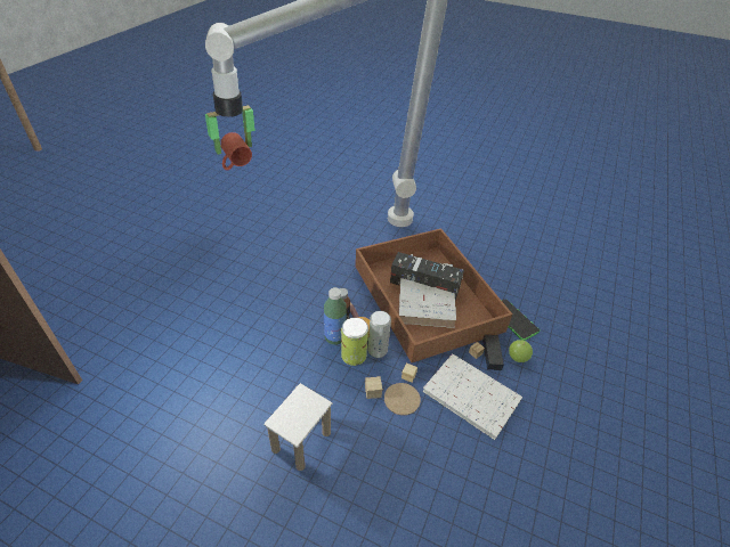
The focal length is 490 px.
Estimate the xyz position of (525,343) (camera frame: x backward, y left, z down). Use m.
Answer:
(-1.282, -0.421, 0.184)

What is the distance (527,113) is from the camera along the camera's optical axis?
94.93 inches

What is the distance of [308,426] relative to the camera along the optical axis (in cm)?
101.3

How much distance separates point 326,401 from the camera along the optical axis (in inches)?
41.62

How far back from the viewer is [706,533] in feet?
3.299

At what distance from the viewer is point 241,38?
4.004 feet

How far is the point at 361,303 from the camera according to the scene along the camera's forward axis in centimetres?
143.6

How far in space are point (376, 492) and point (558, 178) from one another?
148.5 centimetres

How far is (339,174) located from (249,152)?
0.527 meters

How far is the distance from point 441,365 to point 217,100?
0.935 metres

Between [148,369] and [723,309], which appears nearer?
[148,369]

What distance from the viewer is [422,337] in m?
1.348

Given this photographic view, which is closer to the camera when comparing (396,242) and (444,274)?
(444,274)

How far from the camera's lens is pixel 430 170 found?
1990 mm

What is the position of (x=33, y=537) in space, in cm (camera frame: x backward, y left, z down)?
(-95.1, 64.7, 51.5)

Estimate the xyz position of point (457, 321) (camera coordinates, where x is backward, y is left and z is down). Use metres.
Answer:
(-1.396, -0.266, 0.139)

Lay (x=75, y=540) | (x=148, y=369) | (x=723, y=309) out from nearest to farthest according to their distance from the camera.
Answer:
(x=75, y=540) < (x=148, y=369) < (x=723, y=309)

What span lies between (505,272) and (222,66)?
102.1 cm

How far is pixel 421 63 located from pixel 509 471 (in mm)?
1067

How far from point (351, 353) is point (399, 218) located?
62.0cm

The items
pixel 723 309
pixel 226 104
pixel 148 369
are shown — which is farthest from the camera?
pixel 723 309

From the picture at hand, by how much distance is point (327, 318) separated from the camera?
1.257 m
